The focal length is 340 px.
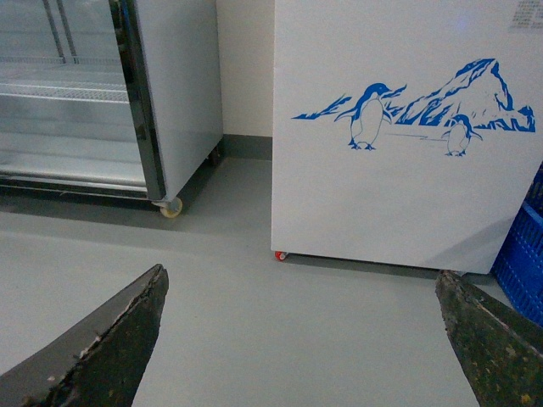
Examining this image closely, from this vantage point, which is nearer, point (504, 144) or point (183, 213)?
point (504, 144)

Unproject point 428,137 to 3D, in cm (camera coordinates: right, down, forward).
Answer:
(28.6, -12.8, 61.1)

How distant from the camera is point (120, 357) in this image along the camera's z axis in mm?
75

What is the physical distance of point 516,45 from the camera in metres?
0.521

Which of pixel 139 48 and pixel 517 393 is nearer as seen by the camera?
pixel 517 393

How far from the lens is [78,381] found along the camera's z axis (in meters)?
0.061

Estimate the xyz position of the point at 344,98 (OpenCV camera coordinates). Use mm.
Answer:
(130, -197, 606)

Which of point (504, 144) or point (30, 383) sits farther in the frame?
point (504, 144)

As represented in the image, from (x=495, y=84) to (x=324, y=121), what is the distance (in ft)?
0.935

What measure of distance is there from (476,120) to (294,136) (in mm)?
319

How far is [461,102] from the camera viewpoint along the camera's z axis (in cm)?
57.4

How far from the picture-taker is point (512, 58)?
1.740 ft

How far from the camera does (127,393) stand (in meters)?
0.080

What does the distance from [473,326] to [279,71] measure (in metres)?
0.587

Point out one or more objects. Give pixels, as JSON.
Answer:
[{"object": "tall grey glass-door cabinet", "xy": [127, 93]}]

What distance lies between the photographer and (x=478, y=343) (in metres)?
0.081

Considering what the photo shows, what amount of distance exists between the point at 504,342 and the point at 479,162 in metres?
0.646

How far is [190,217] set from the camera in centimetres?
114.2
